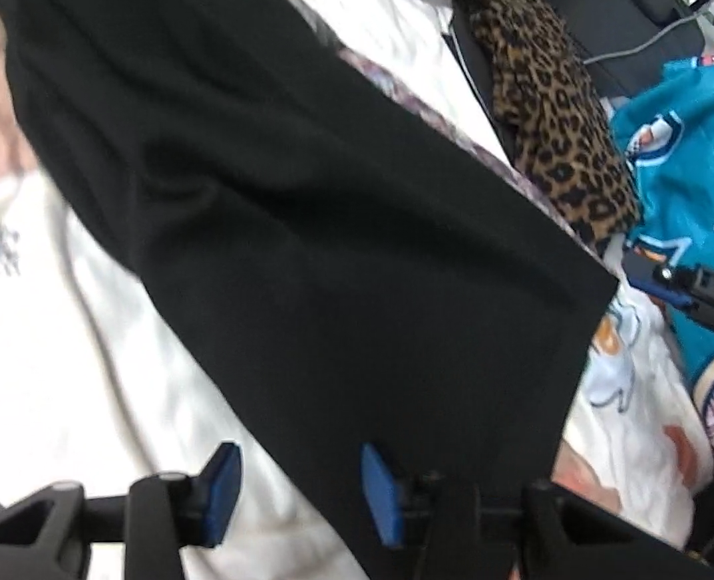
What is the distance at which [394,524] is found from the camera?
95 millimetres

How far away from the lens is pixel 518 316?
337 millimetres

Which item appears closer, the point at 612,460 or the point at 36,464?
the point at 36,464

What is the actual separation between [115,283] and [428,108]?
0.937 feet

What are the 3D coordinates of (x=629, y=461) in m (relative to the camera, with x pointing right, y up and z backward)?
(0.257, -0.149, -0.384)

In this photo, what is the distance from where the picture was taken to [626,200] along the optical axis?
451 mm

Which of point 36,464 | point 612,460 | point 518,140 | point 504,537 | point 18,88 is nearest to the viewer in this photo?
point 504,537

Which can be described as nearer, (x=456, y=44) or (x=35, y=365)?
(x=35, y=365)

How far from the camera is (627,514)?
34.9 centimetres

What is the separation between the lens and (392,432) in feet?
0.814

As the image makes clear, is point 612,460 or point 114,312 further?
point 612,460

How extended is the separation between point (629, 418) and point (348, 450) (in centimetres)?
33.7

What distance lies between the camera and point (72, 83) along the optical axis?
212 millimetres

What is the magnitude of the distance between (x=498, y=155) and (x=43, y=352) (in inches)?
15.56

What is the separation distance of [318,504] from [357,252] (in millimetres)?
141

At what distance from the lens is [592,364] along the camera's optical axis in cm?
41.3

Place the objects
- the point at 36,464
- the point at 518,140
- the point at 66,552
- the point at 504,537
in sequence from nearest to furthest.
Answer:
the point at 66,552, the point at 504,537, the point at 36,464, the point at 518,140

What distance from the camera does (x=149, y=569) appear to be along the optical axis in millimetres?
60

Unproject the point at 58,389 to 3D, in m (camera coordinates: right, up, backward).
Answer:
(-0.127, -0.041, -0.178)

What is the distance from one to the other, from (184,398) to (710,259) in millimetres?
565

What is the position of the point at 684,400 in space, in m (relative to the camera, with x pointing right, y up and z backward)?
(0.408, -0.123, -0.497)

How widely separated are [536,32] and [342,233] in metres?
0.365

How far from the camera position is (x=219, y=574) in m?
0.181
